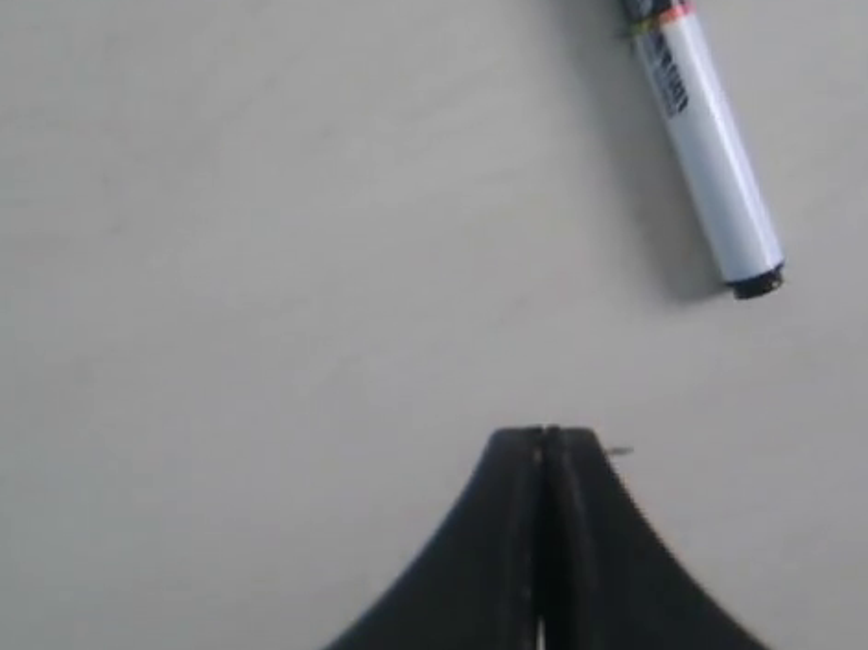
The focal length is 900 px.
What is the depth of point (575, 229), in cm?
23.3
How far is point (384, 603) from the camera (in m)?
0.076
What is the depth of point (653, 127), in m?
0.232
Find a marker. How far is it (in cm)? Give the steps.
Pixel: (679, 83)
Opposite edges: (650, 80), (712, 57)
Span in the image = sqrt((712 - 650)^2 + (80 - 57)^2) = 66 px
Physical span: about 1.6 cm
Distance = focal length * physical span / span in the image = 900 * 1.6 / 66 = 21.8 cm
